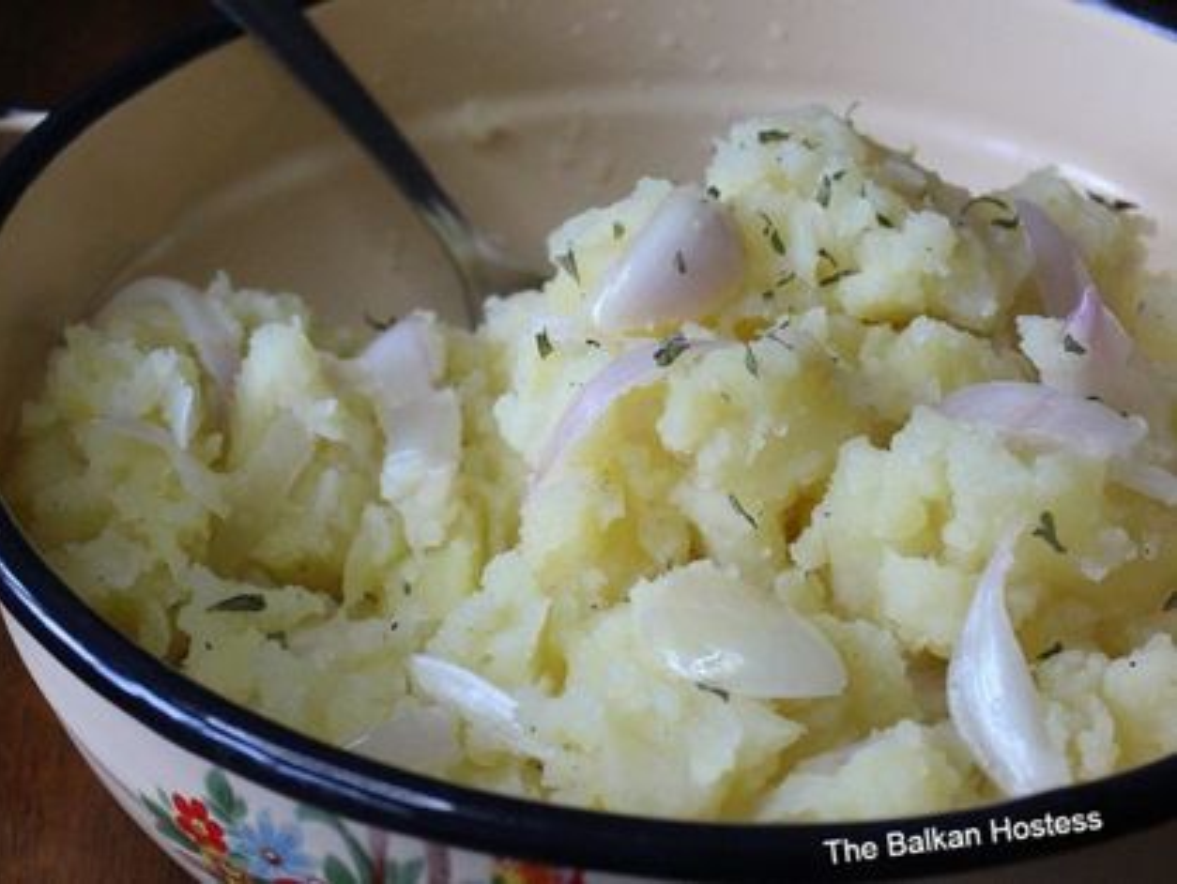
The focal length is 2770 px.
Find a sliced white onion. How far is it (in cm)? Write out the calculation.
Position in the image: (1001, 693)
Edges: (986, 567), (1020, 792)
Size in the image = sqrt((1020 - 986)^2 + (792 - 567)^2) = 228 px
True size: about 3.8 cm
Depth = focal length * true size / size in the image = 2770 * 3.8 / 228 = 46.2 cm
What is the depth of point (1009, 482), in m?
0.48
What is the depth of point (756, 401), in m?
0.49
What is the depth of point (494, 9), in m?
0.65
